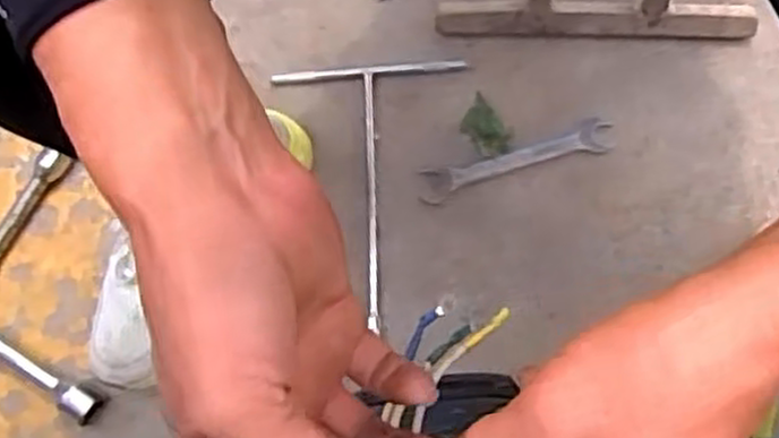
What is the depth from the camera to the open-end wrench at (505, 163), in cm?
80.8
